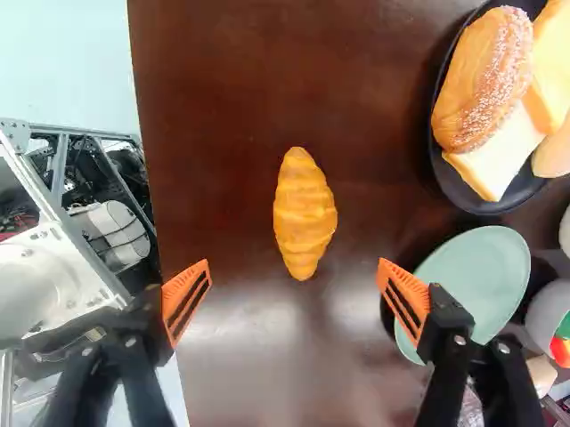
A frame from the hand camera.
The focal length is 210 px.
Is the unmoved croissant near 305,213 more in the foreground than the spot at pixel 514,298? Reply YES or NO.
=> YES
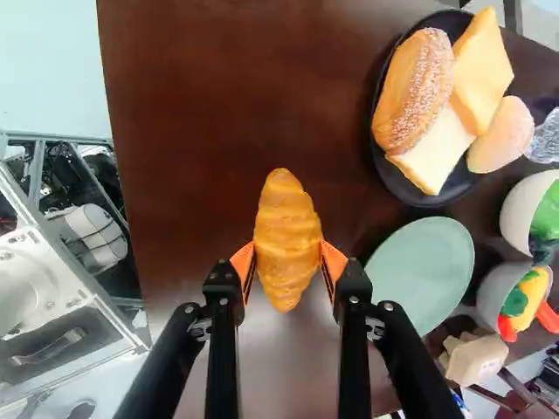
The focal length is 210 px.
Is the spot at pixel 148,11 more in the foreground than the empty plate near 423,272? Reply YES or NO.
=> YES
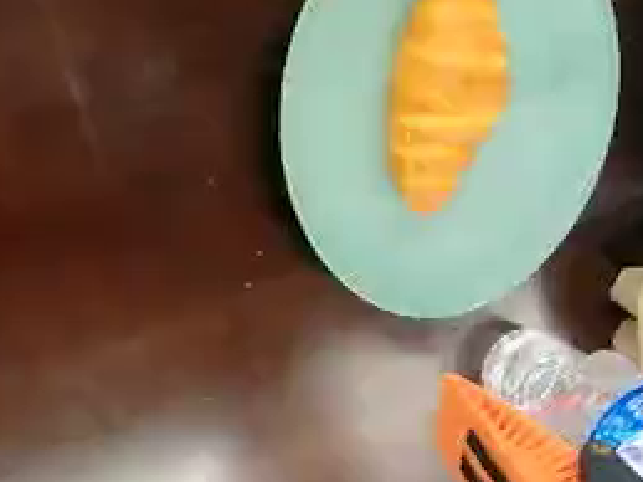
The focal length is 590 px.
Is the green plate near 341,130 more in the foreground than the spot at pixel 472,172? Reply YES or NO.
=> YES
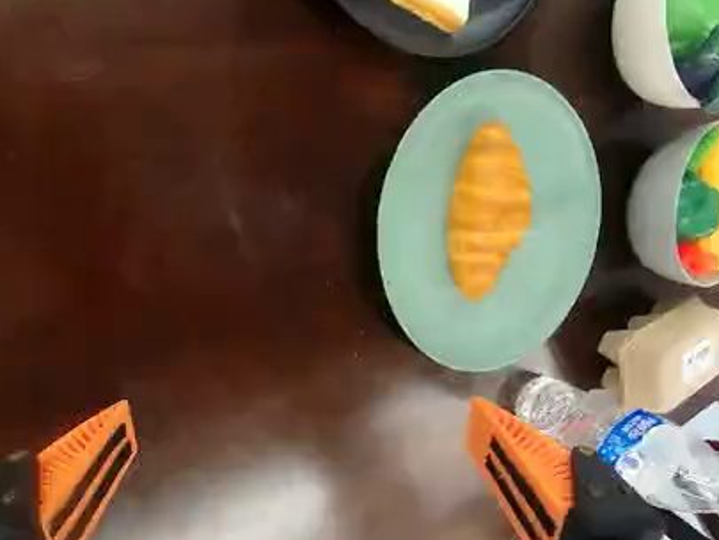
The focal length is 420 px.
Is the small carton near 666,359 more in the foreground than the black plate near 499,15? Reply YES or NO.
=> NO
